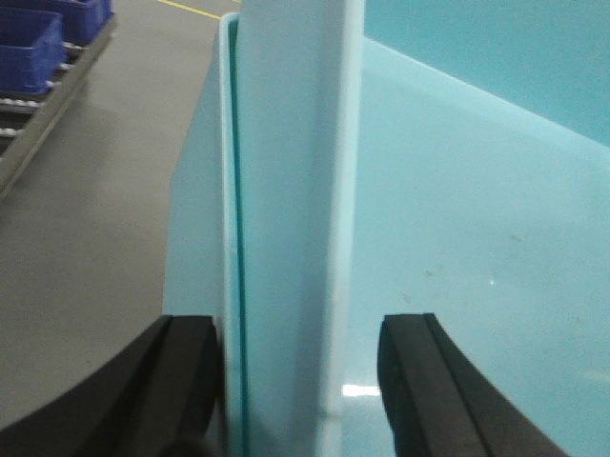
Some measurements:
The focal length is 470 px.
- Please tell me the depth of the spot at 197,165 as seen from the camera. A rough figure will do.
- Approximately 7 inches.
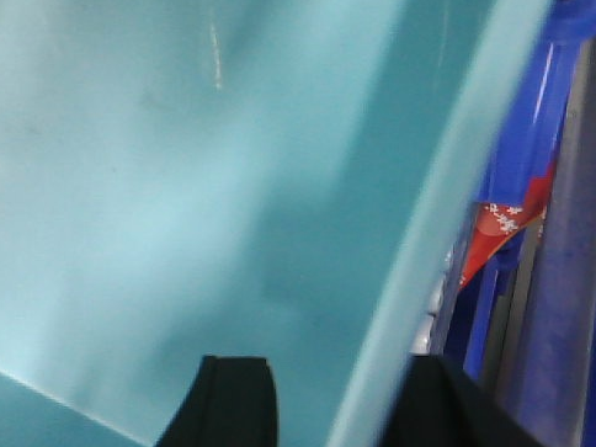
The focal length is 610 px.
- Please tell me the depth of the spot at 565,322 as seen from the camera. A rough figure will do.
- Approximately 13 inches.
